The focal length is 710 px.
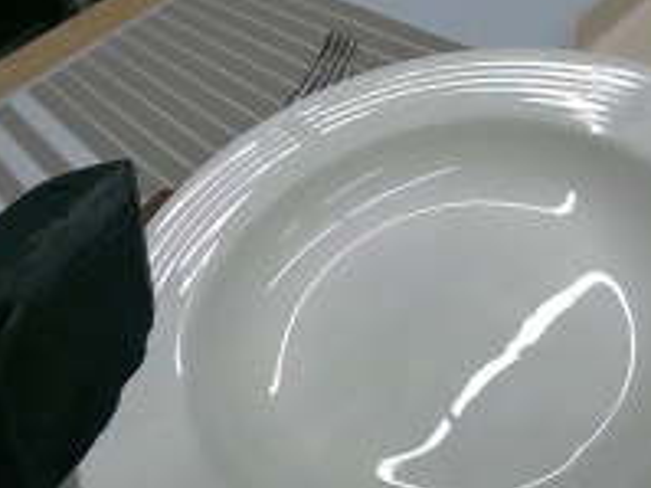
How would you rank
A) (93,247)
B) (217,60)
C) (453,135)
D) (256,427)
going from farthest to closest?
1. (217,60)
2. (453,135)
3. (256,427)
4. (93,247)

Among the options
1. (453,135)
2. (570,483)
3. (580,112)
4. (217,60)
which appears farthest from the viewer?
(217,60)

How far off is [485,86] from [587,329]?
96 mm

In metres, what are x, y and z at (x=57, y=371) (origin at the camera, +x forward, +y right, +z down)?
(0.078, -0.028, 0.013)

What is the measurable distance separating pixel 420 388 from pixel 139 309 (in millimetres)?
126

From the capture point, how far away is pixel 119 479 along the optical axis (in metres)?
0.182

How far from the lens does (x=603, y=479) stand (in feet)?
0.547

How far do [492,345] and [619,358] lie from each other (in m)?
0.036

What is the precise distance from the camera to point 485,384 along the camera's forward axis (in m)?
0.199

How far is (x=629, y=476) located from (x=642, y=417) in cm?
2.1

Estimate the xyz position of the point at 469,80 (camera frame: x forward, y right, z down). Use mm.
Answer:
(251, 52, -59)

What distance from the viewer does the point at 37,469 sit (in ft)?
0.245

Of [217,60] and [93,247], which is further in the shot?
[217,60]

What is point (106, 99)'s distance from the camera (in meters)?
0.384

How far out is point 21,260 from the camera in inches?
3.00

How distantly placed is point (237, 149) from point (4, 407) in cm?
19.3

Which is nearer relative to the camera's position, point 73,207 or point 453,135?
point 73,207

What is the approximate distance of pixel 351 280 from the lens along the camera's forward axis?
238 millimetres

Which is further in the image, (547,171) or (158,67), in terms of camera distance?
(158,67)

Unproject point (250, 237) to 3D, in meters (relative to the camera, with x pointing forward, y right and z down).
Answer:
(0.240, -0.024, -0.002)

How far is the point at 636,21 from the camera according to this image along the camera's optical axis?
0.293 meters

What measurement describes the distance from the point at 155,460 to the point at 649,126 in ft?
0.565

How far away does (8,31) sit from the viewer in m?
1.694
